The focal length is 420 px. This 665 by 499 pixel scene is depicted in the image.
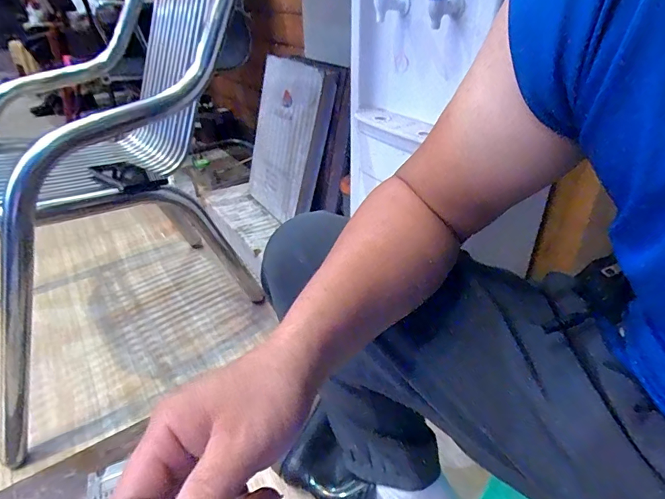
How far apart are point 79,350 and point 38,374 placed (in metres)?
0.085

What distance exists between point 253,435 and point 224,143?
6.727 feet

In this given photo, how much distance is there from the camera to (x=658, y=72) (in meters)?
0.199

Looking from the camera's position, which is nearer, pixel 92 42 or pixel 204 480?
pixel 204 480

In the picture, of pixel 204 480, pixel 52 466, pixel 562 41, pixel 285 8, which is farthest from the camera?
pixel 285 8

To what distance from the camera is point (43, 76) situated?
925 millimetres

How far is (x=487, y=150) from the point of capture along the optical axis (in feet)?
1.016

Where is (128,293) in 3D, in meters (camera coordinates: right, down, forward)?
(-0.531, 0.115, 1.100)

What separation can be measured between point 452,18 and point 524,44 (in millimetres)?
386

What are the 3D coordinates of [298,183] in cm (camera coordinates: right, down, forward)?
(-9.5, -18.2, 116.9)

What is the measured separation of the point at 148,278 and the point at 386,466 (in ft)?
2.827

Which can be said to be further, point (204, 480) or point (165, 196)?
point (165, 196)

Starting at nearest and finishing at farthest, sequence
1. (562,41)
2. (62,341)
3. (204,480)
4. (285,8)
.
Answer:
1. (204,480)
2. (562,41)
3. (62,341)
4. (285,8)

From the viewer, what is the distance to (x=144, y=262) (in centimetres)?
122.8

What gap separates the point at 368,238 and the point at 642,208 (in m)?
0.183

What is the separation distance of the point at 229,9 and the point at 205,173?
0.975 metres

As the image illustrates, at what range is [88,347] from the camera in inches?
37.31

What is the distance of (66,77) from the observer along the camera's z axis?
97.0 centimetres

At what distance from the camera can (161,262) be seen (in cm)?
123.7

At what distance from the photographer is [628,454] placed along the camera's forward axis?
1.004 ft

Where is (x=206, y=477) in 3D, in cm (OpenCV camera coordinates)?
(-6.0, 10.9, 20.3)

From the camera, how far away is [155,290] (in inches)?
43.98

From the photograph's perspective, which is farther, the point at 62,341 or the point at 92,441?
the point at 62,341
